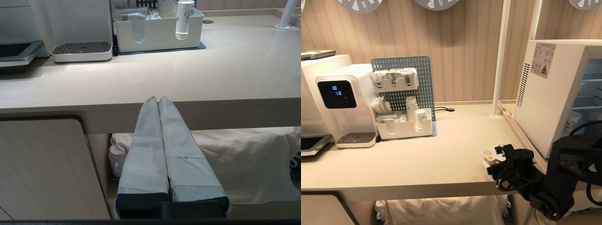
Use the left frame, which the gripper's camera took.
Find the distance between the pale cloth located at (246, 156) and the camera. (Unit: cm) 79.6
Find the distance between the spot at (42, 140) and the camera. (Unit: cm) 52.9
Find the distance between the spot at (233, 57) and the camera. (Unit: cm) 66.1
Find the distance between the spot at (13, 29) and the camera. (Unit: cm) 59.9
Find the distance between the spot at (219, 169) and the camera. (Unit: cm) 81.1
Find the distance between the spot at (70, 177) and the camera. (Unit: cm) 64.7
How far from the spot at (219, 169) is the pale cloth located at (246, 156)? (Unit: cm) 11.3
Please give distance of the spot at (234, 116) from the spot at (13, 29). (Unit: cm) 68.3
